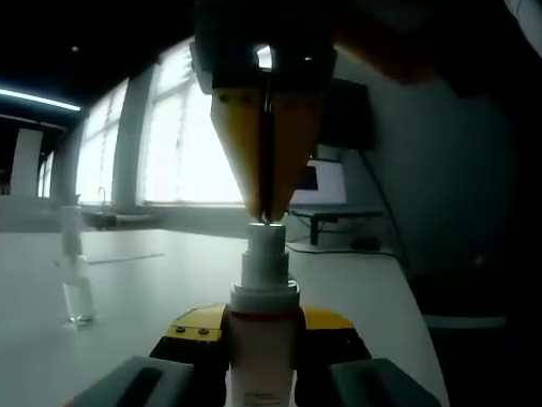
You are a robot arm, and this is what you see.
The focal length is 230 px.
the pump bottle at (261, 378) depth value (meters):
0.08
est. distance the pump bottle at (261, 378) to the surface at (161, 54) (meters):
3.09
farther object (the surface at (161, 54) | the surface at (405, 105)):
surface at (161, 54)
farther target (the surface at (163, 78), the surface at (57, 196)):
surface at (57, 196)
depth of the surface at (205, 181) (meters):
1.66
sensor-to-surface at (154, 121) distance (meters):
1.99
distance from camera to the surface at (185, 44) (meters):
1.95
